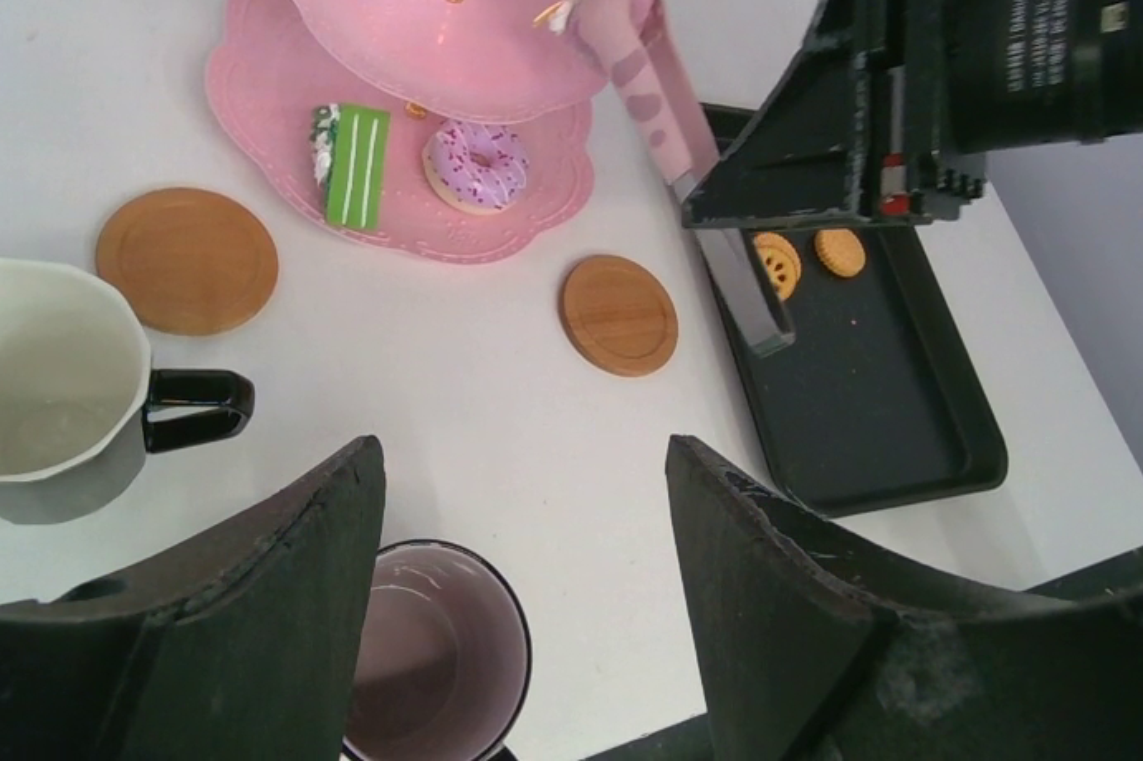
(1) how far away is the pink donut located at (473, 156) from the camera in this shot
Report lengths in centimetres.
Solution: 46.0 centimetres.
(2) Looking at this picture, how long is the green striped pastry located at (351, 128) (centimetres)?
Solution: 6.8 centimetres.
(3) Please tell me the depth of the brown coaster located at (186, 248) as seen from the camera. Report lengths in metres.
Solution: 0.386 metres.
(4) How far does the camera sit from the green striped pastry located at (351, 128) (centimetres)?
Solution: 40.7 centimetres.
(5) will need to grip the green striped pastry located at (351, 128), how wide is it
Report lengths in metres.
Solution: 0.038 metres.
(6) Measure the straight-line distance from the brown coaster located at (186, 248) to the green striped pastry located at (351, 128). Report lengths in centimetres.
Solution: 11.4 centimetres.
